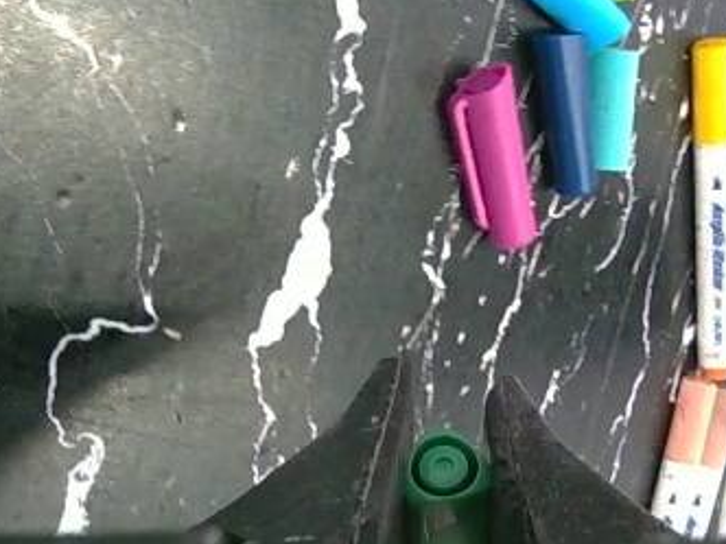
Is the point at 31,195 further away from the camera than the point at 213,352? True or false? False
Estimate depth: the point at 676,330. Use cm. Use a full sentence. The point at 676,330 has a depth from the camera of 28.1 cm.
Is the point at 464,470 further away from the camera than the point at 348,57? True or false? False
